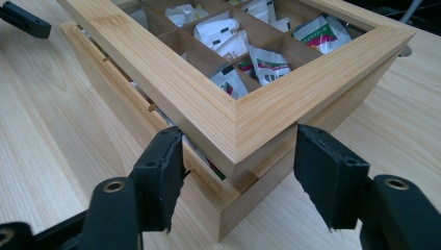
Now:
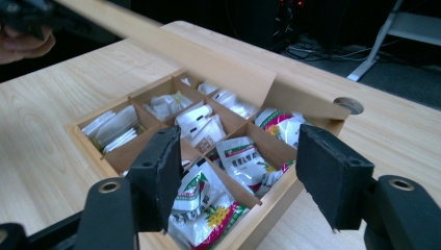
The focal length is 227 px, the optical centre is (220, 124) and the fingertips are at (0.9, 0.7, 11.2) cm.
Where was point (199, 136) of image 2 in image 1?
[223, 50]
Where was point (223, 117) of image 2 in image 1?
[252, 32]
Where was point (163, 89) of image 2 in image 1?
[180, 0]
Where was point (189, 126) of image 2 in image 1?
[211, 37]
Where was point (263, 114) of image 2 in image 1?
[304, 29]
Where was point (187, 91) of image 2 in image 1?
[209, 4]
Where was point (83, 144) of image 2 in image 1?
[84, 44]
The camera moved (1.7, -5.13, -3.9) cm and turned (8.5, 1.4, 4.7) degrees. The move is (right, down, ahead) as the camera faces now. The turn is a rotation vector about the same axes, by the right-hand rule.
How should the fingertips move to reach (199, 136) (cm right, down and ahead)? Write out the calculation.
In image 1: (223, 50)
Lens distortion: small
With the camera's turn undone = (223, 50) rotated by (-8.5, -1.4, -4.7) degrees = (213, 86)
Parallax in y = 86 − 136 = -50 px
Pixels from centre = 86 − 124 = -38 px
Depth = (focal length × move down − pixels from centre × move ahead) ÷ parallax = (227 × (-5.13) − (-38) × (-3.9)) ÷ (-50) = (-1164.51 − 148.2) ÷ (-50) = -1312.71 ÷ (-50) = 26.3 cm
Right of the camera = (x − centre x) × depth ÷ focal length = (199 − 220) × 26.3 ÷ 227 = -2.4 cm
Down from the camera = (y − centre y) × depth ÷ focal length = (136 − 124) × 26.3 ÷ 227 = 1.4 cm
Offset = (right, down, depth) − fingertips = (-2.4, 1.4, 26.3) − (0.9, 0.7, 11.2) = (-3.3, 0.7, 15.1) cm
If I closed now, would that point be between the fingertips? no
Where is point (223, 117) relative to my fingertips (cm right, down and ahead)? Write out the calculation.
In image 1: (252, 32)
Lens distortion: small
With the camera's turn undone = (252, 32) rotated by (-8.5, -1.4, -4.7) degrees = (239, 67)
Parallax in y = 67 − 117 = -50 px
Pixels from centre = 67 − 124 = -57 px
Depth = (focal length × move down − pixels from centre × move ahead) ÷ parallax = (227 × (-5.13) − (-57) × (-3.9)) ÷ (-50) = (-1164.51 − 222.3) ÷ (-50) = -1386.81 ÷ (-50) = 27.7 cm
Right of the camera = (x − centre x) × depth ÷ focal length = (223 − 220) × 27.7 ÷ 227 = 0.4 cm
Down from the camera = (y − centre y) × depth ÷ focal length = (117 − 124) × 27.7 ÷ 227 = -0.9 cm
Offset = (right, down, depth) − fingertips = (0.4, -0.9, 27.7) − (0.9, 0.7, 11.2) = (-0.5, -1.6, 16.5) cm
If I closed now, would that point be between the fingertips? no
